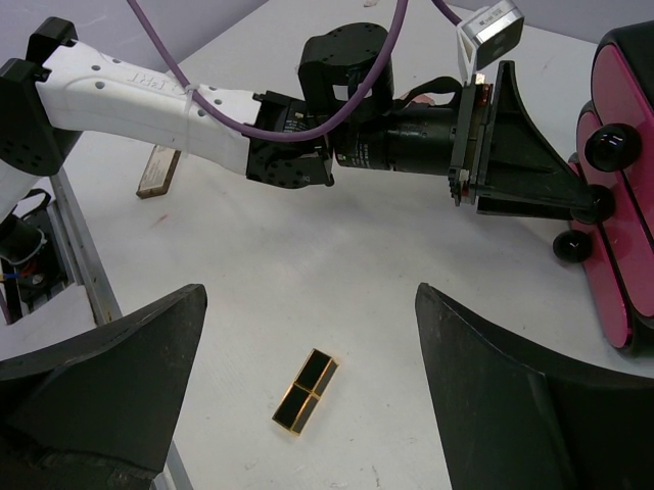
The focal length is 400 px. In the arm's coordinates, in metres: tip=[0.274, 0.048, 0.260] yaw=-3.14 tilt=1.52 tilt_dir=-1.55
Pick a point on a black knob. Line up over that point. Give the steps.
Black knob: at (614, 147)
Where the gripper would land: (398, 433)
Error right in the image ≈ 0.168 m
Error up in the image ≈ 0.124 m
Image right, in the arm's axes = (cos(yaw), sin(yaw)) = (cos(-3.14), sin(-3.14)) = (-1.000, -0.002)
Image up, in the arm's axes = (-sin(yaw), cos(yaw)) = (0.002, -1.000)
Move = error right × image right + error up × image up = 0.168 × (-1.000, -0.002) + 0.124 × (0.002, -1.000) = (-0.168, -0.124) m
Goal = tip + move = (0.274, 0.048) + (-0.168, -0.124) = (0.106, -0.076) m
Distance to move = √((-0.168)² + (-0.124)²) = 0.209 m
Lined up before the move (within 0.02 m)? 0.209 ≥ 0.02, so no
